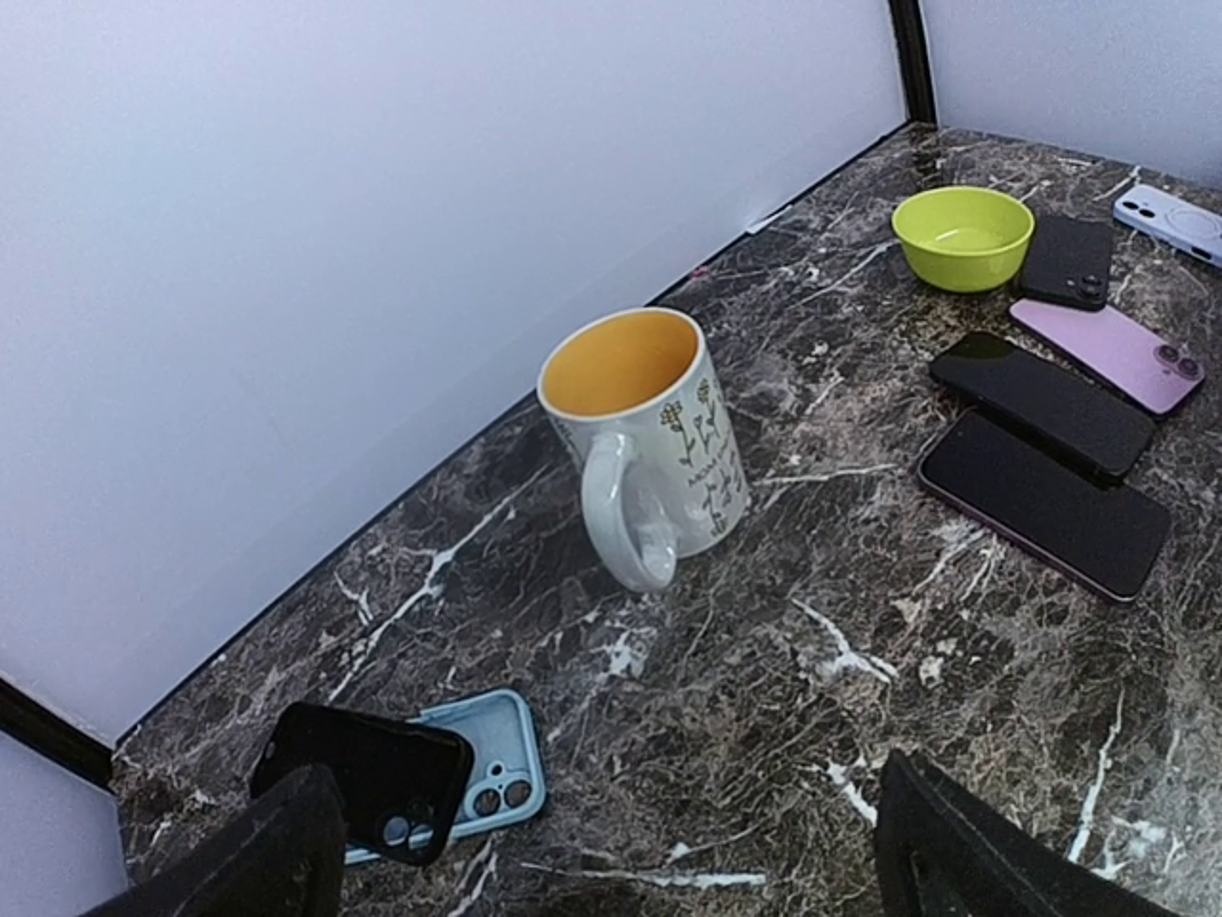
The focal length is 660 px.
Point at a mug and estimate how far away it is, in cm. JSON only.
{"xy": [634, 358], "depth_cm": 35.7}
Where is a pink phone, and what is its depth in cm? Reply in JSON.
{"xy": [1156, 371], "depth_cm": 31.4}
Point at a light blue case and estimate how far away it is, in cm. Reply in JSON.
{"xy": [493, 721], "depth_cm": 33.4}
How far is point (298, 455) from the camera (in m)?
0.47
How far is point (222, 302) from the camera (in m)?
0.39
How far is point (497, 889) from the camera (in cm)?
27.0
